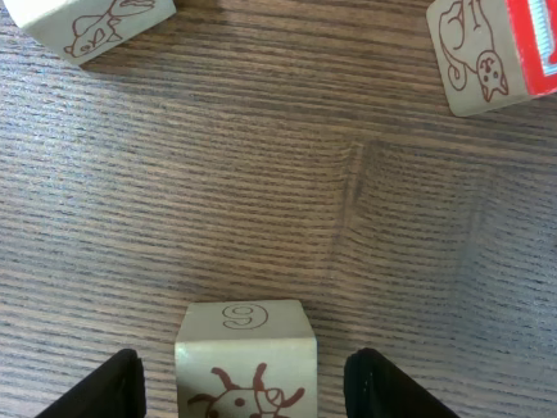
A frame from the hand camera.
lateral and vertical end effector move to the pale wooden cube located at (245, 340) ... Left by 0 millimetres, up by 11 millimetres
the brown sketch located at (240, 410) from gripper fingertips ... 9 millimetres
